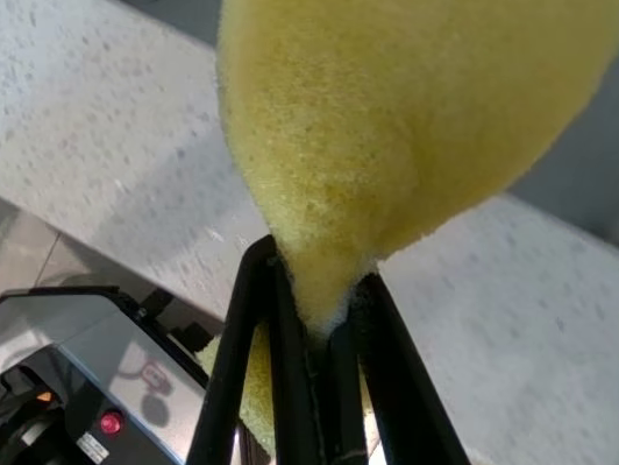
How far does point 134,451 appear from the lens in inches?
38.64

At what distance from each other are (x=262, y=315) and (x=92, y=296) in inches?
37.26

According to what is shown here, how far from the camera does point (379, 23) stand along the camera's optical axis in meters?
0.104

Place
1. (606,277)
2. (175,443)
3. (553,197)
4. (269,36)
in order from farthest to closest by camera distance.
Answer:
(175,443)
(553,197)
(606,277)
(269,36)

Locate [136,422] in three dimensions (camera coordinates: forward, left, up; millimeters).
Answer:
(970, 229, -252)

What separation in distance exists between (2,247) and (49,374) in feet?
1.142

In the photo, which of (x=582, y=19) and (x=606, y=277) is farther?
(x=606, y=277)

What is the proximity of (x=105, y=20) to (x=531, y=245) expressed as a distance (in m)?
0.206

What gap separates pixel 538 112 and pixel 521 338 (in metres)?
0.216

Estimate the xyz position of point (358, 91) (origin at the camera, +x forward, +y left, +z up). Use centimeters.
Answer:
(10.4, -0.6, 1.9)

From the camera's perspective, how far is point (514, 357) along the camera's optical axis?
0.317 metres

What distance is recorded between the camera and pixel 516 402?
316 millimetres

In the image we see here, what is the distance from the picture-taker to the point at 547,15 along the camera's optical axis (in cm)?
11.3

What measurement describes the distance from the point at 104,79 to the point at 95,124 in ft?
0.065

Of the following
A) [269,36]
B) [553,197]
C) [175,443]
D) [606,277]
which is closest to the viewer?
[269,36]

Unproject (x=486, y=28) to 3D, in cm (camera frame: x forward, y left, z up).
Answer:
(10.9, -2.4, 2.8)

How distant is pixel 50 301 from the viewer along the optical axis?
1.014 m

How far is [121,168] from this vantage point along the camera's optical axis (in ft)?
1.086

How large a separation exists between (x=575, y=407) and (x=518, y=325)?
0.040 m

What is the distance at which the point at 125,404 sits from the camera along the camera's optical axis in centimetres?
96.8

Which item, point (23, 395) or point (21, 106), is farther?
point (23, 395)

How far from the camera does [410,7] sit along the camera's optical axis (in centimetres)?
10.5

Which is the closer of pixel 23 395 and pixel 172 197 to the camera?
pixel 172 197
